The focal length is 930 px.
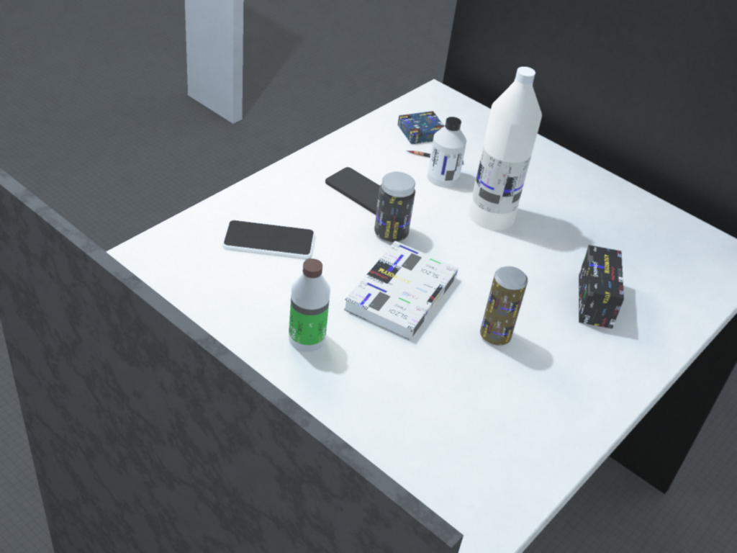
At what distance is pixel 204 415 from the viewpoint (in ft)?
3.772

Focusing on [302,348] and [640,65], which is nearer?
[302,348]

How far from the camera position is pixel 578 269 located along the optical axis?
1687mm

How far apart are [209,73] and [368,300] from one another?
1998mm

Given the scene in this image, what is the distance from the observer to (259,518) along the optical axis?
1.180m

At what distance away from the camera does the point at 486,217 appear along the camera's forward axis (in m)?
1.732

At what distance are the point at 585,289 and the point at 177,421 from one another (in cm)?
73.2

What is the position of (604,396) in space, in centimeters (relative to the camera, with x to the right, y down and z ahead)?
(37.1, 18.8, 146.5)

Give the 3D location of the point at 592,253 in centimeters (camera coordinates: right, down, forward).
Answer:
(38.7, -4.0, 161.2)

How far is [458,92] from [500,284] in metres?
0.790

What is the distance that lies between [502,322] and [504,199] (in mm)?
305

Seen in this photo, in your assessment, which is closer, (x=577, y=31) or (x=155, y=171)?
(x=577, y=31)

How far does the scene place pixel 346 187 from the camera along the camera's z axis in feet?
5.859

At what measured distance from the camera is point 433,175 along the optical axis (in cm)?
182.3

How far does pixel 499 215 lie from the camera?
172.4 cm

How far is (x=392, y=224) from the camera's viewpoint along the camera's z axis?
5.437 feet

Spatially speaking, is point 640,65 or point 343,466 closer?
point 343,466
